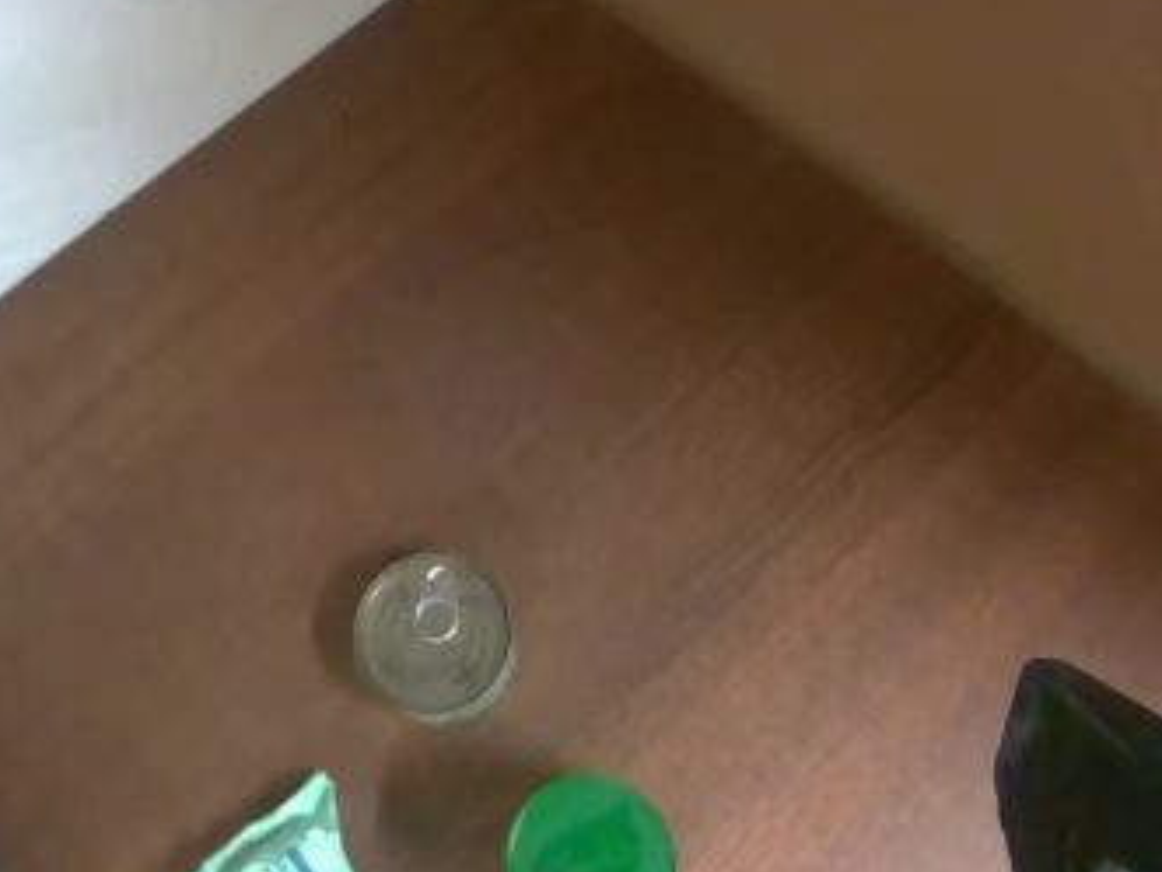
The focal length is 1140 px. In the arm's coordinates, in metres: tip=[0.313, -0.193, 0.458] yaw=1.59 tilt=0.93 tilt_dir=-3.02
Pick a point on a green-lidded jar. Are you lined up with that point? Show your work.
Green-lidded jar: at (589, 842)
Where the gripper would land if it went straight down: (569, 870)
Offset right in the picture: about 0.008 m
Offset up in the picture: about 0.010 m
Picture right, in the arm's axes = (cos(yaw), sin(yaw)) = (cos(1.59), sin(1.59)) = (-0.019, 1.000)
Picture up, in the arm's axes = (-sin(yaw), cos(yaw)) = (-1.000, -0.019)
Move = offset right * picture right + offset up * picture up = 0.008 * (-0.019, 1.000) + 0.010 * (-1.000, -0.019) = (-0.010, 0.008) m
New position = tip + move = (0.313, -0.193) + (-0.010, 0.008) = (0.303, -0.185) m
Length of the move = sqrt((-0.010)^2 + 0.008^2) = 0.013 m
Lined up (within 0.02 m)? 0.013 < 0.02, so yes
